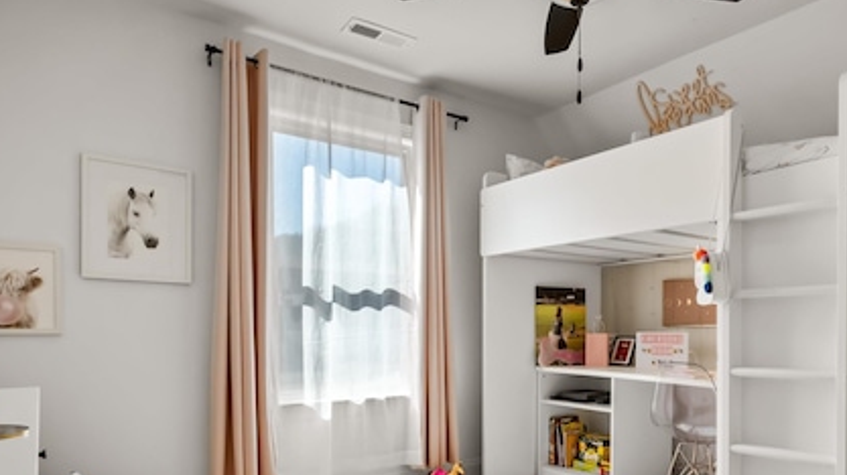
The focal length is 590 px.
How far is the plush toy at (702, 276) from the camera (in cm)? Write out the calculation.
Opposite edges: (703, 247), (705, 305)
Actual size ~ 23.8 cm
Apparent size = sqrt((705 - 703)**2 + (305 - 247)**2) = 58 px
Distance from the camera = focal length * actual size / apparent size = 590 * 23.8 / 58 = 242.1 cm
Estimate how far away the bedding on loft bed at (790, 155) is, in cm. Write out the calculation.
Opposite edges: (742, 161), (836, 146)
Actual size ~ 39.1 cm
Apparent size = sqrt((836 - 742)**2 + (161 - 146)**2) = 95 px
Distance from the camera = focal length * actual size / apparent size = 590 * 39.1 / 95 = 242.8 cm
